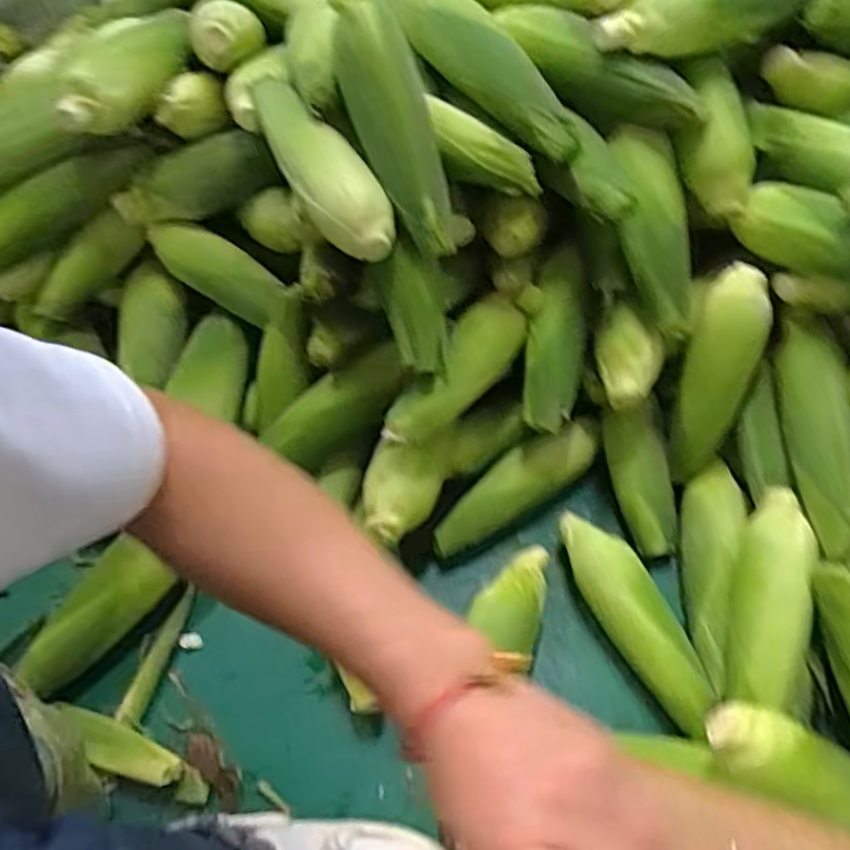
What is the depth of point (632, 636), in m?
0.662
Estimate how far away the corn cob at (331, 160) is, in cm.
65.2
